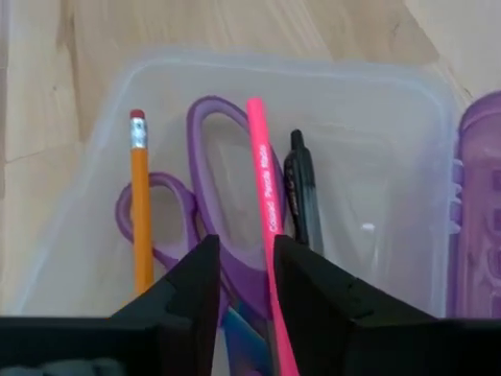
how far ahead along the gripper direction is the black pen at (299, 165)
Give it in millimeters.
approx. 44 mm
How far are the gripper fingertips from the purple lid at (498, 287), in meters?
approx. 0.087 m
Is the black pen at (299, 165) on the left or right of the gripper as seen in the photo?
right
